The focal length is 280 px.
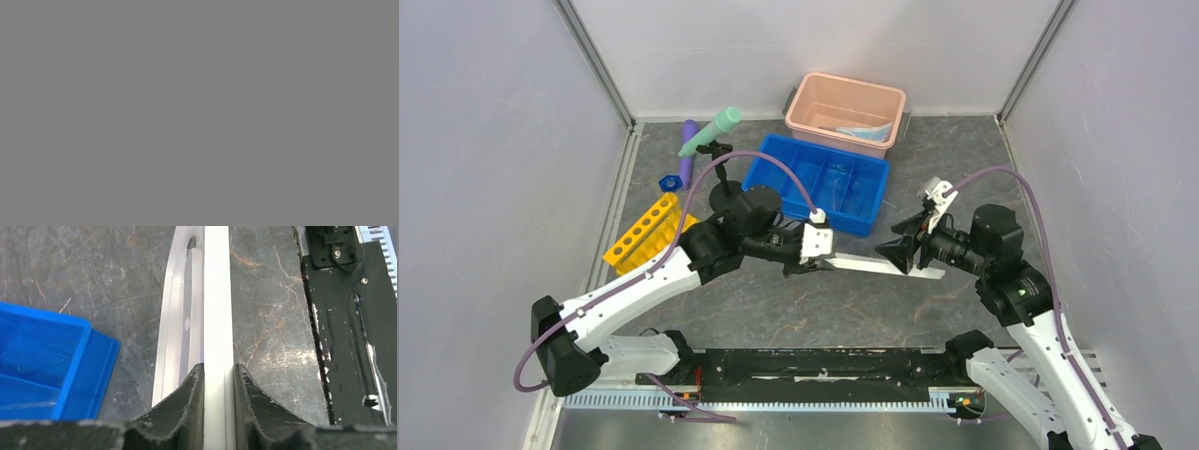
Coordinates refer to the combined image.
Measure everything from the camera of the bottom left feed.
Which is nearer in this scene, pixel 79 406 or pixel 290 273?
pixel 79 406

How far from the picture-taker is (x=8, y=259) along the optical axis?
534 millimetres

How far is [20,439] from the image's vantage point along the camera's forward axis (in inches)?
1.40

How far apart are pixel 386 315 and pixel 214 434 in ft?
1.13

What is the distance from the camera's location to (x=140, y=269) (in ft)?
1.53

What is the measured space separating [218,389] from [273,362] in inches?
10.48

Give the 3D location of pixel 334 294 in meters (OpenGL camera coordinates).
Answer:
(0.192, 0.062, -0.381)

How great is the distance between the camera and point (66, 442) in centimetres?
3.5

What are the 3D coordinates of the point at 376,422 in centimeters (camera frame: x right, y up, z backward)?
(21.9, -10.4, -32.6)

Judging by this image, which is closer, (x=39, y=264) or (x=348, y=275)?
(x=348, y=275)

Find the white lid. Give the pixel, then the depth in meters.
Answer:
(216, 275), 0.153 meters

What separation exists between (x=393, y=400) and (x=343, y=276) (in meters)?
0.18

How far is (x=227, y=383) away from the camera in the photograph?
130 millimetres

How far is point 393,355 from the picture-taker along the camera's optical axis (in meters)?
0.34

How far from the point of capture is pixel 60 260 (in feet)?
1.66

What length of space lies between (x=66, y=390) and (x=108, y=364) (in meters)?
0.08

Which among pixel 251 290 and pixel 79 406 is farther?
pixel 251 290

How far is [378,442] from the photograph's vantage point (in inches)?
1.23
